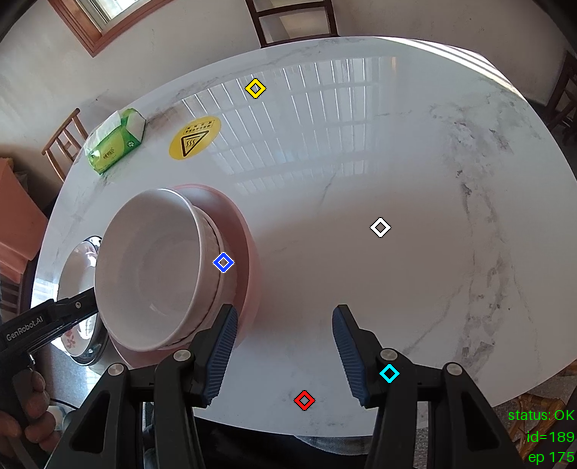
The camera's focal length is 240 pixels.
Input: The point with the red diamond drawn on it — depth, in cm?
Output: Approx. 16.5cm
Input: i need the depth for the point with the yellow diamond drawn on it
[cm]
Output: Approx. 35.9cm
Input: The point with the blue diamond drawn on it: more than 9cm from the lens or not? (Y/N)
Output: Y
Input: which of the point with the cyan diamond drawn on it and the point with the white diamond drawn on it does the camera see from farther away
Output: The point with the white diamond drawn on it
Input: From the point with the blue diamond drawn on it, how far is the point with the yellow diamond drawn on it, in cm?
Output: Approx. 35.5cm
